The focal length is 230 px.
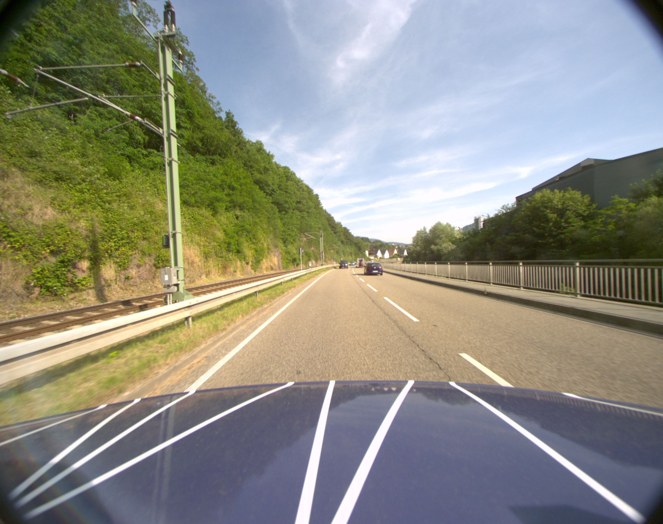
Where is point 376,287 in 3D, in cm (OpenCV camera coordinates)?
(271, 143, 1436)

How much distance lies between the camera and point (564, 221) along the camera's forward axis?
3328 centimetres

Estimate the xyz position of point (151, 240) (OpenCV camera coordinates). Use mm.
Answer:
(-11772, -1580, 15082)

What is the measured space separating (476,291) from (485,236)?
41639 mm

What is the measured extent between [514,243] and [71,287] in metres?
52.3

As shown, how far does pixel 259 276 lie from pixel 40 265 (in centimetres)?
1819

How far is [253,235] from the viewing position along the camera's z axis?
111ft

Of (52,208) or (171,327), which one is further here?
(52,208)

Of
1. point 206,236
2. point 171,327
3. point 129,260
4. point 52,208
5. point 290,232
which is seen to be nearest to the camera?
point 171,327

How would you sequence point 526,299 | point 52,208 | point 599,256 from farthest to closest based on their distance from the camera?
point 599,256 → point 52,208 → point 526,299

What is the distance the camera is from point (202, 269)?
67.9 ft

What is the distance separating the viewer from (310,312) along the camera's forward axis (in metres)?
7.72

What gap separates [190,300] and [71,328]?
2.90m

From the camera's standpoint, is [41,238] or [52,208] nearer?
[41,238]

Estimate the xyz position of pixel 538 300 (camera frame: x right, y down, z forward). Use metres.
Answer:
(7.03, 1.24, 7.98)

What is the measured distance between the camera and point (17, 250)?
9043 millimetres

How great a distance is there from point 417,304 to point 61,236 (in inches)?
620

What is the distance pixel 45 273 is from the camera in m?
9.78

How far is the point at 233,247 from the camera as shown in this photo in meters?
26.3

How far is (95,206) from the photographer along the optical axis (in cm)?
1292

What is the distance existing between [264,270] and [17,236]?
984 inches

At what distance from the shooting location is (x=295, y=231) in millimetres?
58335
